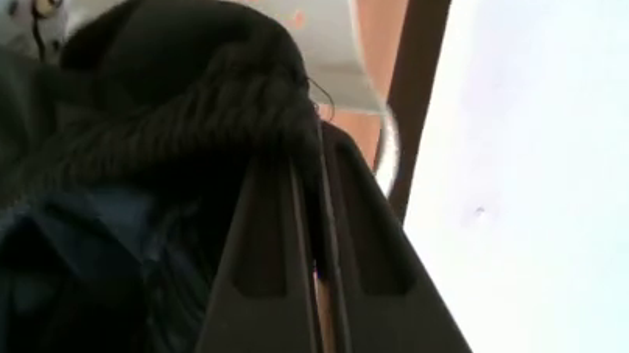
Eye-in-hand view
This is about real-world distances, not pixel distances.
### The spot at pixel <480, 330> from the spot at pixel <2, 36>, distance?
58.0 centimeters

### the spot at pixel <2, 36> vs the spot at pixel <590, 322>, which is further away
The spot at pixel <590, 322>

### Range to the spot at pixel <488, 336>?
61.7 centimeters

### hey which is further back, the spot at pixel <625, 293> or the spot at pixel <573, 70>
The spot at pixel <573, 70>

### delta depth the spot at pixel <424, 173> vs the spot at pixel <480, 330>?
11.8 centimeters

